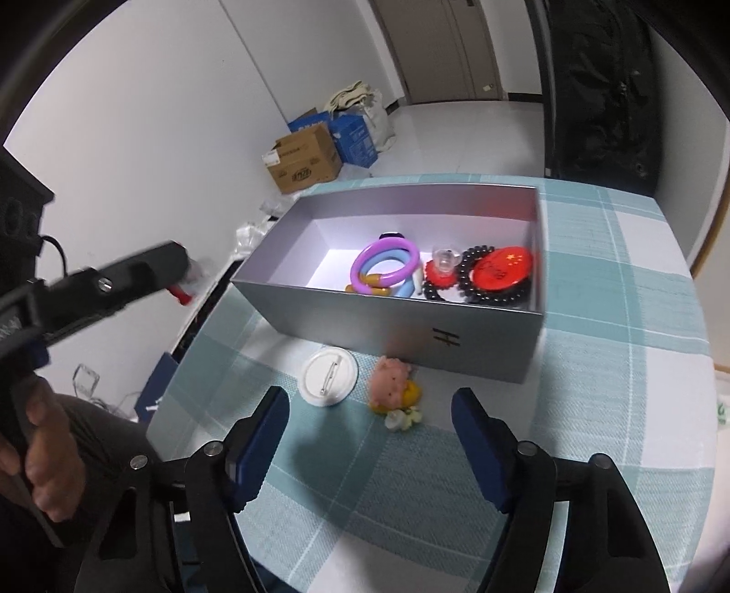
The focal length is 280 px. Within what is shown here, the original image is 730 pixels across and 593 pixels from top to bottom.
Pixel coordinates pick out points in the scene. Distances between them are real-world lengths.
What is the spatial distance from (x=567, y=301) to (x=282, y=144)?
1.260 m

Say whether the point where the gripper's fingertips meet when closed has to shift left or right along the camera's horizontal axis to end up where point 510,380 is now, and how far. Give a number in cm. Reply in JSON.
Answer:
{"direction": "right", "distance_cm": 7.4}

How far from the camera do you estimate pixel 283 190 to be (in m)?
1.093

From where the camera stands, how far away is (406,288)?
0.619ft

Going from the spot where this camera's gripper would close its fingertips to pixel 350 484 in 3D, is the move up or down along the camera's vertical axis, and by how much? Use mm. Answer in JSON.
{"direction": "down", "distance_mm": 54}

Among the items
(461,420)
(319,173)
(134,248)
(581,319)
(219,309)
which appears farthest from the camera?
(319,173)

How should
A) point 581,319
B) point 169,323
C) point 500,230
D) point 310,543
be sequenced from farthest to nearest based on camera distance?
1. point 169,323
2. point 500,230
3. point 581,319
4. point 310,543

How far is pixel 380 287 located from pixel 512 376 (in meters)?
0.100

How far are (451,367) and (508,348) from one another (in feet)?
0.137

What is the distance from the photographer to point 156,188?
27.10 inches

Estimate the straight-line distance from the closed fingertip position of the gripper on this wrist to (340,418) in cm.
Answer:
4.3

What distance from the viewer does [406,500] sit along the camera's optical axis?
0.119m

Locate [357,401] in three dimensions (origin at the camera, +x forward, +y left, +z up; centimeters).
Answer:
(16.3, 0.9, -5.1)

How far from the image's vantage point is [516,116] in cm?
135.1

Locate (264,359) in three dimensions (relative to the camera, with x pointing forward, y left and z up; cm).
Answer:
(20.6, 8.3, -3.3)

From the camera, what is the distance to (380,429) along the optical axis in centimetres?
14.8

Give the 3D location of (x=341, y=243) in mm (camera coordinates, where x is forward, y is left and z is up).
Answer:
(246, 27, 65)

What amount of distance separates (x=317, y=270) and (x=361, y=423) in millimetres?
146

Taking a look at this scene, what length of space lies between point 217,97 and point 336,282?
1159mm

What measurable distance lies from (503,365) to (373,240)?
15.0cm

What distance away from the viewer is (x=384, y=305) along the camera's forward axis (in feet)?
0.401

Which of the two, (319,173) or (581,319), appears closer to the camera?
(581,319)

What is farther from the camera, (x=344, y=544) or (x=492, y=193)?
(x=492, y=193)

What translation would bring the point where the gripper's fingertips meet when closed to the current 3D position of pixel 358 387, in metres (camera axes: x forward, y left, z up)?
(0.039, 0.009, -0.007)

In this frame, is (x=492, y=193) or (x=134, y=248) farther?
(x=134, y=248)

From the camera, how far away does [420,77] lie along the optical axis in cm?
171.6

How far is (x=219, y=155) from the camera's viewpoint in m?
0.865
